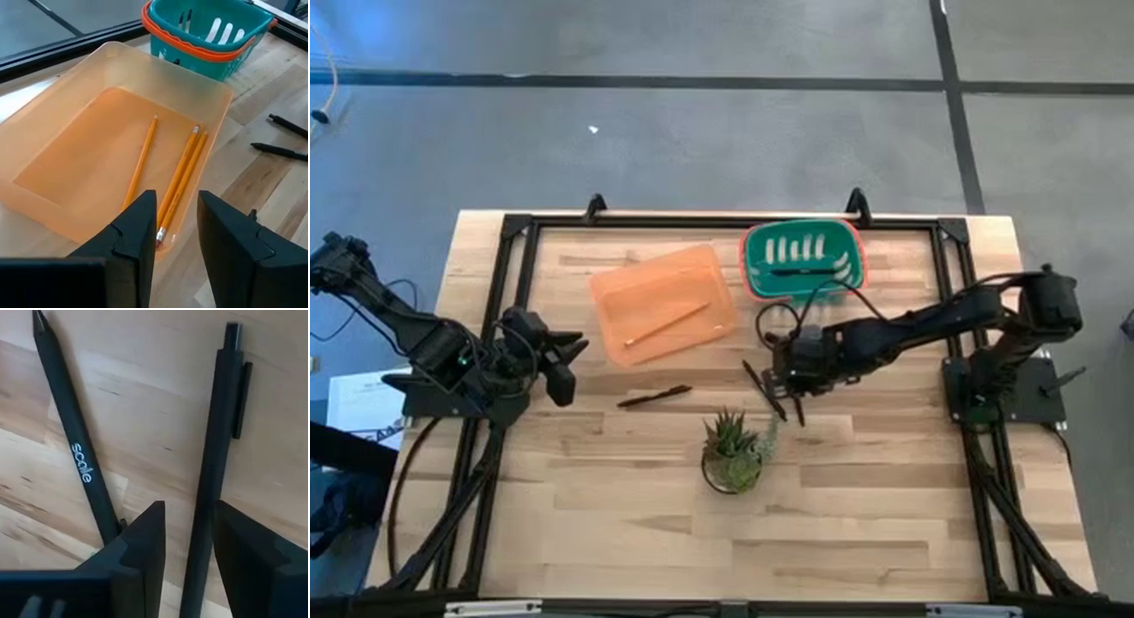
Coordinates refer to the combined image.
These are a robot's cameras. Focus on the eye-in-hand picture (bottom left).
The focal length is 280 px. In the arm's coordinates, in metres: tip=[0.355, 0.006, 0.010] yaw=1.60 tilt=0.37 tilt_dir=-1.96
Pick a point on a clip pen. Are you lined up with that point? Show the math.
Clip pen: pixel (217, 438)
Going straight down, the gripper lands at: (198, 501)
Offset right in the picture ~ 0.007 m
Offset up in the picture ~ 0.027 m
Picture right, in the arm's axes = (cos(yaw), sin(yaw)) = (cos(1.60), sin(1.60)) = (-0.029, 1.000)
Picture up, in the arm's axes = (-sin(yaw), cos(yaw)) = (-1.000, -0.029)
Move = offset right * picture right + offset up * picture up = 0.007 * (-0.029, 1.000) + 0.027 * (-1.000, -0.029) = (-0.027, 0.006) m
New position = tip + move = (0.355, 0.006) + (-0.027, 0.006) = (0.328, 0.012) m
Distance to move = sqrt((-0.027)**2 + 0.006**2) = 0.028 m
Lined up (within 0.02 m)? 0.028 >= 0.02, so no
